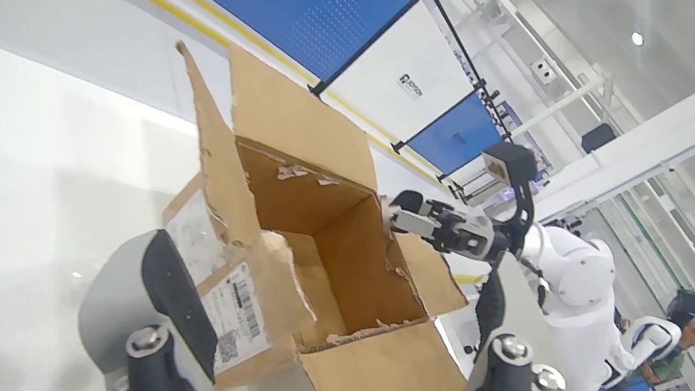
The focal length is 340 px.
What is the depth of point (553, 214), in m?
5.081
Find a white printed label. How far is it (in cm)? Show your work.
Position in the image: (231, 305)
Endpoints: (223, 280), (243, 361)
Size in pixels = √((243 - 223)² + (361 - 280)²) = 83 px
Physical size ≈ 7.8 cm
Depth = focal length · physical size / size in pixels = 340 · 7.8 / 83 = 32.0 cm
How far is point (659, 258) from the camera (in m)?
5.132
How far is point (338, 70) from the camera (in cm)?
265.6
